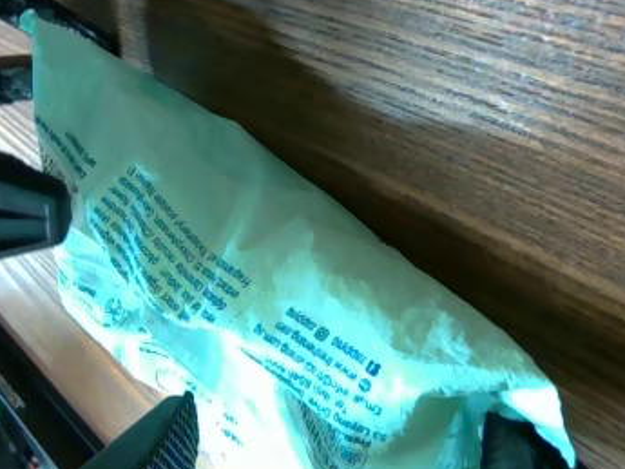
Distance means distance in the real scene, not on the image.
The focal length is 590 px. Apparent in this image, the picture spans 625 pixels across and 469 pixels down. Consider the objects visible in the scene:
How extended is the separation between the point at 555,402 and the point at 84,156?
0.089m

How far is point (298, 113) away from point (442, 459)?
6.5 cm

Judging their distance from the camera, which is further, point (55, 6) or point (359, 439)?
point (55, 6)

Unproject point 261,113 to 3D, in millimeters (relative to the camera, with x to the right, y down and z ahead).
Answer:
(-10, -24, 117)

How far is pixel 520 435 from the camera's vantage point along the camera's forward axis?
0.078 metres

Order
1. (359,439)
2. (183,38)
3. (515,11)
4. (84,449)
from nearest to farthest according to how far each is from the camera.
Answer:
1. (515,11)
2. (359,439)
3. (183,38)
4. (84,449)

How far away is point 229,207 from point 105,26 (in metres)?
0.076

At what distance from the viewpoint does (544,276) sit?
0.086m

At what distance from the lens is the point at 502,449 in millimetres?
82

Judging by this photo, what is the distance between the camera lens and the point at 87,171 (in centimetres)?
10.8

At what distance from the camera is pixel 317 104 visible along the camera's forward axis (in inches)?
4.12

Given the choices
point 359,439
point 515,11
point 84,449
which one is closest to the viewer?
point 515,11

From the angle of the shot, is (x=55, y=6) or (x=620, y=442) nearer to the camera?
(x=620, y=442)

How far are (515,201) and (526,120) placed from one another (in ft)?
0.042

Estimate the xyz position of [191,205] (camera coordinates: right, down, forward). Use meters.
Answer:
(-0.020, -0.005, 0.100)

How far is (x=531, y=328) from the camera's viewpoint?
0.092 m

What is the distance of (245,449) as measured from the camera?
4.31 inches

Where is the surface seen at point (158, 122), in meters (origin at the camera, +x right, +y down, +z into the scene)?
(-0.028, -0.021, 0.108)

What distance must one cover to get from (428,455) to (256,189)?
51 mm

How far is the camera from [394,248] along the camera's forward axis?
10.1cm

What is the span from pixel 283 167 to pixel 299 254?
0.078 ft

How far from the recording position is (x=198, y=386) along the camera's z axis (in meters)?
0.111

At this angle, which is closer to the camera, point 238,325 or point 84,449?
point 238,325
